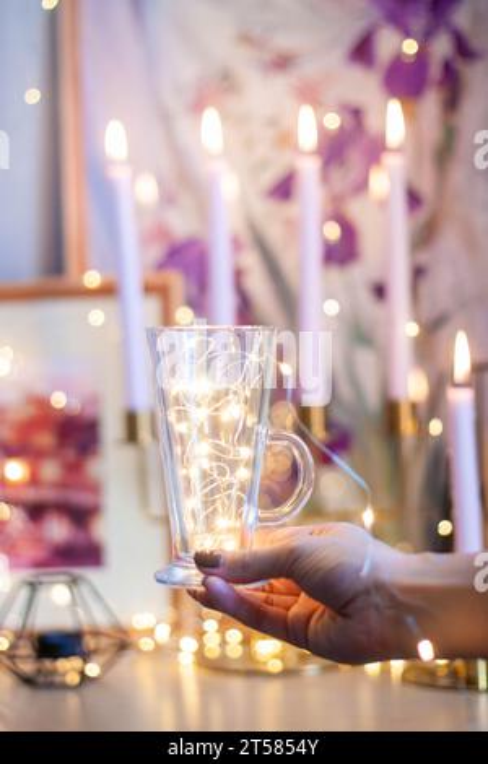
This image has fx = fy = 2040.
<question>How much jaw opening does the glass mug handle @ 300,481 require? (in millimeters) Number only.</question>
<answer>37</answer>
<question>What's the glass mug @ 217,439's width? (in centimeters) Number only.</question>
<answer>8.2</answer>
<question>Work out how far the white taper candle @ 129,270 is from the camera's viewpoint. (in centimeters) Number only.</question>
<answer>164.6</answer>
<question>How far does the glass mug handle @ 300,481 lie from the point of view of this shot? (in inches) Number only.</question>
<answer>49.4</answer>
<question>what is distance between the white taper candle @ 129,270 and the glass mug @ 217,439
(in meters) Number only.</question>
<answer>0.444</answer>
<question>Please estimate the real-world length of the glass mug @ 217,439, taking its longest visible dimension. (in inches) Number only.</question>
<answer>6.0</answer>
